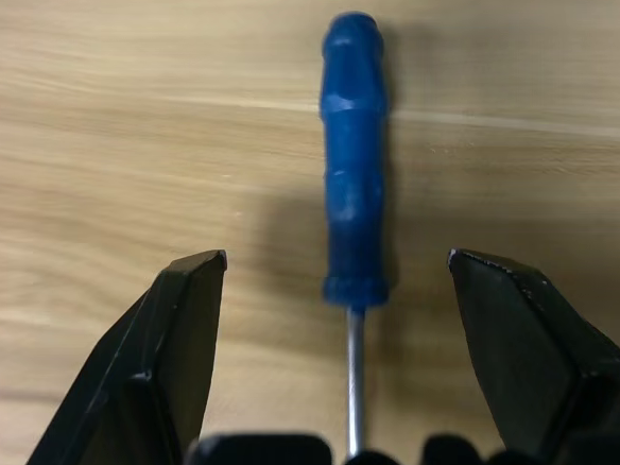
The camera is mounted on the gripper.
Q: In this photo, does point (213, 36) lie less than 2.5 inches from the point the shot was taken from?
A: no
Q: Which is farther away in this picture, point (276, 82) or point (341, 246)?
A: point (276, 82)
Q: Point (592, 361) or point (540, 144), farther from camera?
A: point (540, 144)
